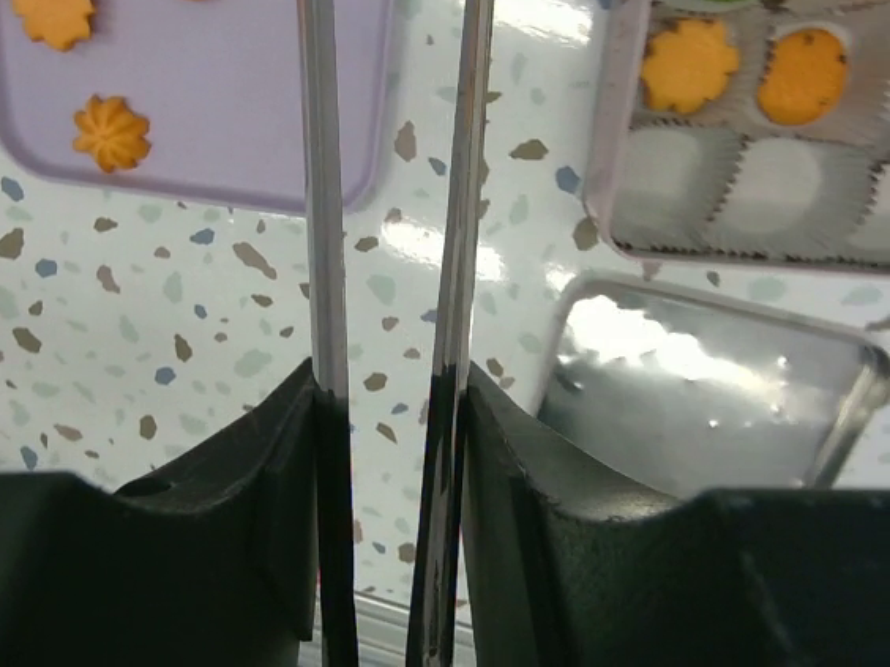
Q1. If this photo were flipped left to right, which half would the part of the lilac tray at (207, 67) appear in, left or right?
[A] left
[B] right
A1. B

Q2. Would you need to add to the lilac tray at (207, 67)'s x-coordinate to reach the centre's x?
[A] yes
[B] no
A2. A

